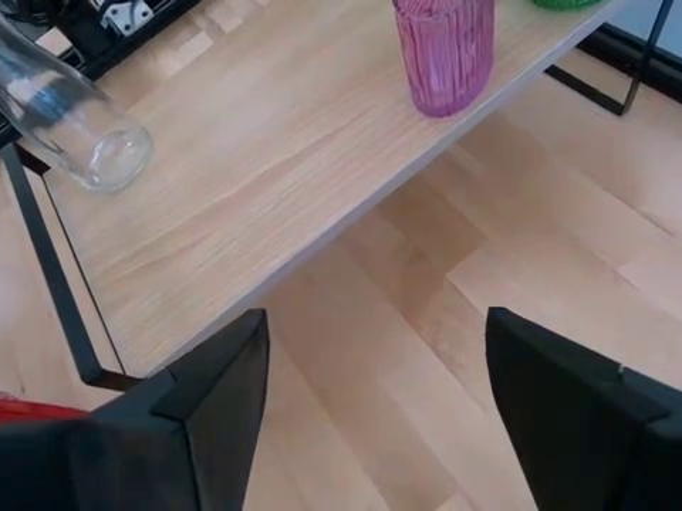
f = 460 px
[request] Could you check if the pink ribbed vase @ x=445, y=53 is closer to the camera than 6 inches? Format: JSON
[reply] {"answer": false}
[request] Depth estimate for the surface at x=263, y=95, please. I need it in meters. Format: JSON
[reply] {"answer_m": 0.311}
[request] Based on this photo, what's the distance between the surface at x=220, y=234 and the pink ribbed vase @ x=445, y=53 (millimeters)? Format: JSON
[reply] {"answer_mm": 158}
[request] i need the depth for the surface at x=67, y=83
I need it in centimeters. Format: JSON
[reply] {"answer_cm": 26.1}
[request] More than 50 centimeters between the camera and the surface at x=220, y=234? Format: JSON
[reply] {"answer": false}
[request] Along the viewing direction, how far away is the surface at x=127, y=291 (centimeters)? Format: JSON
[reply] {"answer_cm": 27.4}
